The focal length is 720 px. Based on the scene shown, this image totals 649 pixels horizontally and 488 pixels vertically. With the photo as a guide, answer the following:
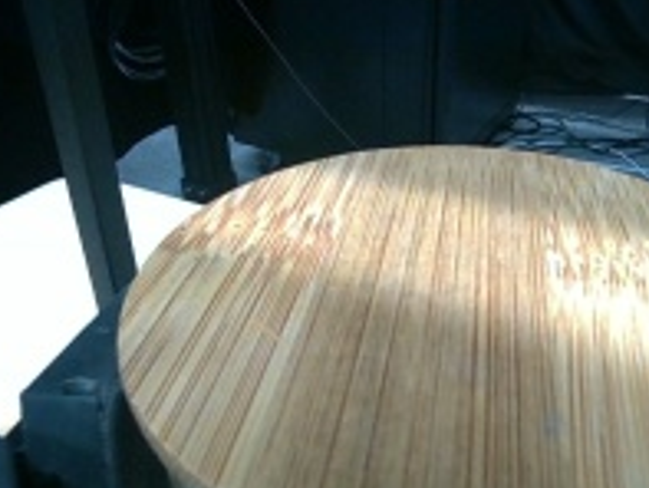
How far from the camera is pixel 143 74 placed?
1.54 m

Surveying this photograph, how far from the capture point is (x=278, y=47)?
65.20 inches

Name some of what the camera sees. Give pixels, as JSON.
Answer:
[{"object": "bamboo lid", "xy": [472, 347]}]

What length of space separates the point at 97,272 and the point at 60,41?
0.208 ft

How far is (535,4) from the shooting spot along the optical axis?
6.631ft

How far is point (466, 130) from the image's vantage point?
69.36 inches

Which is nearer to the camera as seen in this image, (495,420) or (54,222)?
(495,420)

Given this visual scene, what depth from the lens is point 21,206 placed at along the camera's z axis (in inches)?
18.76

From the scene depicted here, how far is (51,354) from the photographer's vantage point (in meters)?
0.34

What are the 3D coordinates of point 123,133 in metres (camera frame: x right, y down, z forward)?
(-0.437, -0.242, 1.624)

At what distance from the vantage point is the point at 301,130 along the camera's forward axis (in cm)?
176.1

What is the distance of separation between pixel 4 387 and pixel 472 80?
5.008 ft

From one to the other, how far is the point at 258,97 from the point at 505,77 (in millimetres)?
678

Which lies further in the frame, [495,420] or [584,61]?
[584,61]

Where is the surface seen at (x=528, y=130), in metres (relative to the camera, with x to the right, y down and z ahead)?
(0.603, -0.334, 2.073)

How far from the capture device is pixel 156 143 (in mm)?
1912

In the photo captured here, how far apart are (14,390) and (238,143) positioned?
1602 millimetres

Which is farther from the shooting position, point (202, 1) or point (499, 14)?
point (499, 14)
